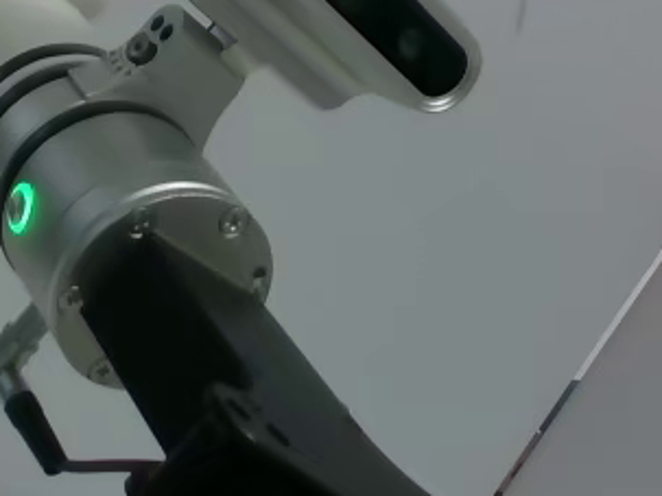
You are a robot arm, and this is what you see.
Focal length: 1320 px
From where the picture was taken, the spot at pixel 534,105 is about 0.81 m away.
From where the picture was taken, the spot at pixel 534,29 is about 0.80 m away.
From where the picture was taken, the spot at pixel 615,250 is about 0.84 m away.
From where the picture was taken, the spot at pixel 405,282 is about 0.80 m away.
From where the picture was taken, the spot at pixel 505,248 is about 0.82 m away.
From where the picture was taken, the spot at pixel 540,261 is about 0.83 m away.
